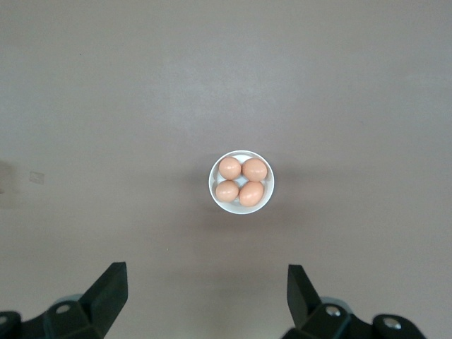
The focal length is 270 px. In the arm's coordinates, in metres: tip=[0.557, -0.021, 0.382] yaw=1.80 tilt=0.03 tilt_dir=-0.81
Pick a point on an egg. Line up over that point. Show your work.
Egg: pixel (229, 169)
Going straight down, the gripper lands at: (224, 178)
Offset right in the image: about 0.009 m
Offset up in the image: about 0.018 m
Image right, in the arm's axes = (cos(yaw), sin(yaw)) = (cos(1.80), sin(1.80)) = (-0.227, 0.974)
Image up, in the arm's axes = (-sin(yaw), cos(yaw)) = (-0.974, -0.227)
Move = offset right * image right + offset up * image up = 0.009 * (-0.227, 0.974) + 0.018 * (-0.974, -0.227) = (-0.020, 0.005) m
New position = tip + move = (0.557, -0.021) + (-0.020, 0.005) = (0.537, -0.016) m
Length of the move = sqrt((-0.020)^2 + 0.005^2) = 0.021 m
Lined up before moving (within 0.02 m)? 0.021 >= 0.02, so no
